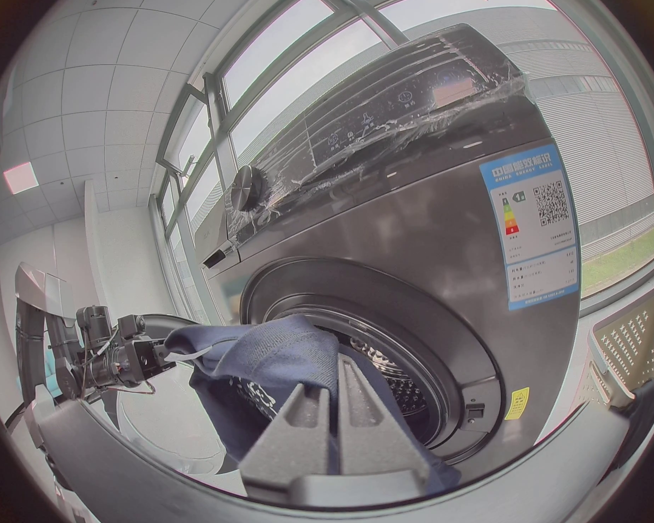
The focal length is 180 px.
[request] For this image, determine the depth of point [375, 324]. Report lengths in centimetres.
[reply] 18.2 cm
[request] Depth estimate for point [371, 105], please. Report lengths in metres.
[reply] 0.116 m
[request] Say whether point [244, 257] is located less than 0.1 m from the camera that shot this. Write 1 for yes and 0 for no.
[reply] 0
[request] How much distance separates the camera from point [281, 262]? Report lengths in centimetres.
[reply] 22.4 cm
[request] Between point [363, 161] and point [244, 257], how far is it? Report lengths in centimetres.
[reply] 21.7 cm
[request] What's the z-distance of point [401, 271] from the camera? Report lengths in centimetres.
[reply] 14.6 cm
